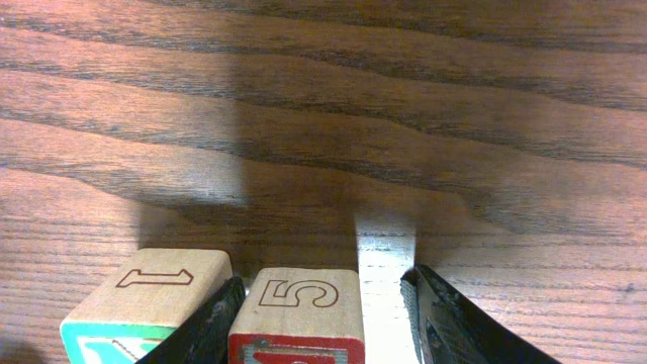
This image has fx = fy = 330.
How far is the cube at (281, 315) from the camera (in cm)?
7.8
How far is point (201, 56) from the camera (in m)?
0.080
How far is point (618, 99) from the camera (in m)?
0.076
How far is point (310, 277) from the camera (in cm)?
9.2
